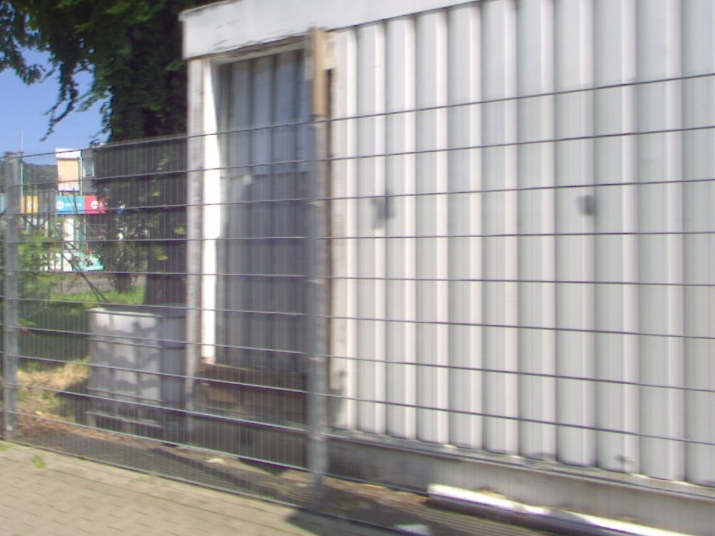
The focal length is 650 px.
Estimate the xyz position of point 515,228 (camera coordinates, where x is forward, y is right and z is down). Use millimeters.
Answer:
(3567, 801, -198)

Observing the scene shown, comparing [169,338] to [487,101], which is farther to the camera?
[169,338]

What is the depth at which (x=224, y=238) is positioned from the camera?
177 inches

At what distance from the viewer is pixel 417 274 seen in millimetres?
3765

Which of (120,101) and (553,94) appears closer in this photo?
(553,94)

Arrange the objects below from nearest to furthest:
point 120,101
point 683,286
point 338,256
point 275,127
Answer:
point 683,286
point 338,256
point 275,127
point 120,101

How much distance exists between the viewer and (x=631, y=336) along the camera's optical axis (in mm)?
2927

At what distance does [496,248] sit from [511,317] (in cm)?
36

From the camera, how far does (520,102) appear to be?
11.9ft

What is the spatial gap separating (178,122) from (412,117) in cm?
394

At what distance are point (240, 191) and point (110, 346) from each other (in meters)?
1.62

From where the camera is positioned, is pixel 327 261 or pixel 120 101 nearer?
pixel 327 261

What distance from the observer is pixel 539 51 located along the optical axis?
3.58 metres

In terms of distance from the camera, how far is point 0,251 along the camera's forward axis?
5.15 metres

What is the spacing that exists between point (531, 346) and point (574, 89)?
1283 mm

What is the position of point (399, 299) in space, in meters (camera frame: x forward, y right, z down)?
(3.86, 0.23, 0.17)

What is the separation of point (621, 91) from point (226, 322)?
255 centimetres

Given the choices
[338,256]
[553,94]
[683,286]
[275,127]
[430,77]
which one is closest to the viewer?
[683,286]

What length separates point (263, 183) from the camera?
4.30 meters

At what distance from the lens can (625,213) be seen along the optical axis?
3.32 meters

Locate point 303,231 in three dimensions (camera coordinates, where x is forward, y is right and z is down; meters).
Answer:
(4.20, -0.35, -0.23)

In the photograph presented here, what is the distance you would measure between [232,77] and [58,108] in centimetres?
350

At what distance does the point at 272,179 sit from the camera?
168 inches
